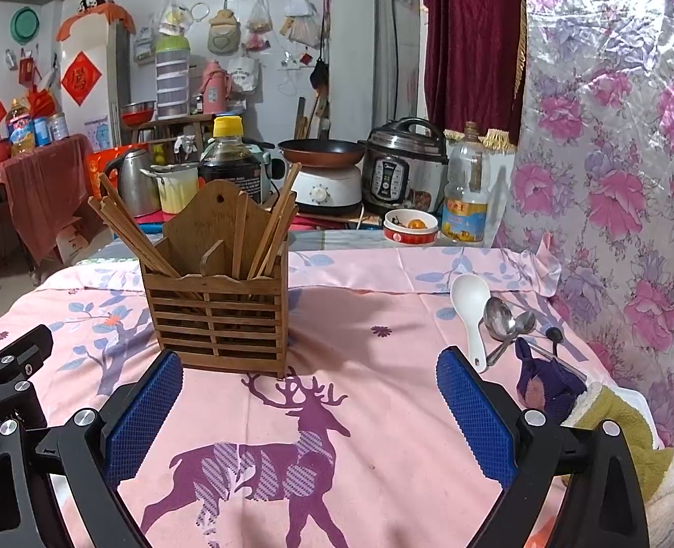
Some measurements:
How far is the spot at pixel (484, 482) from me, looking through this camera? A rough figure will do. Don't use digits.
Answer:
Twenty centimetres
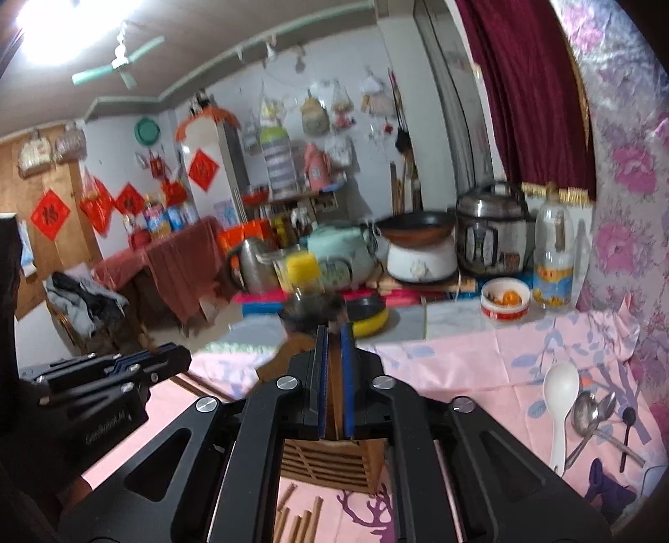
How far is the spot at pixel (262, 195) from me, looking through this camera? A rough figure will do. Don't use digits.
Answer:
One hundred ninety-nine centimetres
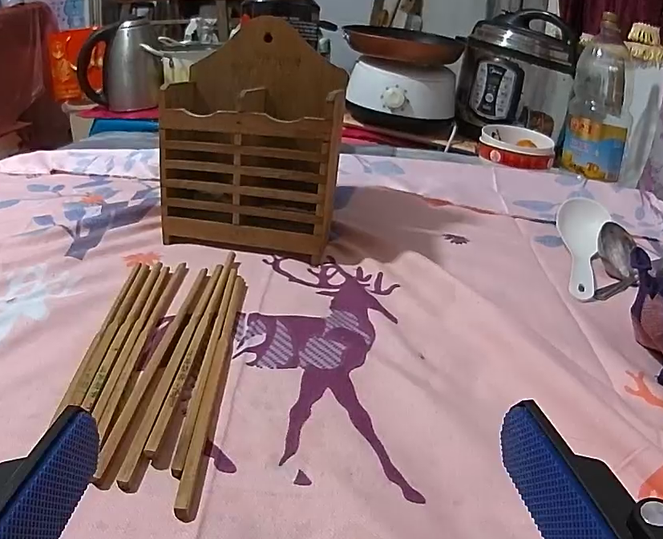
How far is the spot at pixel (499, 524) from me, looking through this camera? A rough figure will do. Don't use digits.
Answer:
Eighteen centimetres
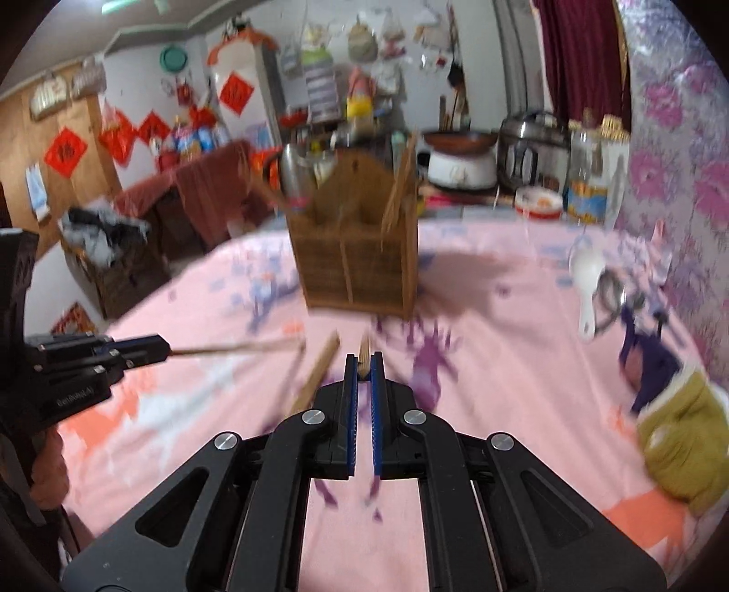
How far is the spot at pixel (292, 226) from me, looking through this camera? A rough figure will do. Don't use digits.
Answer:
Thirty-two centimetres
